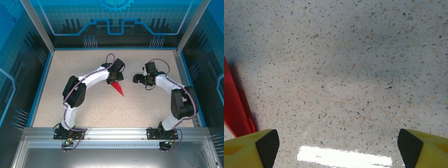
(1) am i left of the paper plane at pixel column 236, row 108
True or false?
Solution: false
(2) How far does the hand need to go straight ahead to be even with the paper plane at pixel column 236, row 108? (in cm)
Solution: ~8.7 cm
